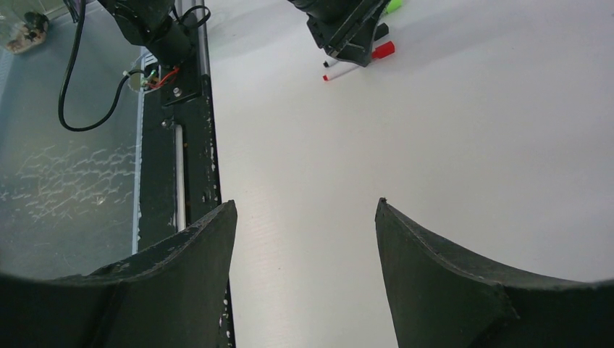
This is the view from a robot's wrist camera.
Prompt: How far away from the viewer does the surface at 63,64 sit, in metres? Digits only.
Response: 0.629

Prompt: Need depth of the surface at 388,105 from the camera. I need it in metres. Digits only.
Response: 0.399

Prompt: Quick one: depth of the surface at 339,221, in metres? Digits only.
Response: 0.356

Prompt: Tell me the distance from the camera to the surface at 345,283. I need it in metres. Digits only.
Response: 0.328

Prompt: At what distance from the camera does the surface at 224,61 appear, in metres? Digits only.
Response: 0.512

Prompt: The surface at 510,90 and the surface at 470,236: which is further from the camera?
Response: surface at 510,90

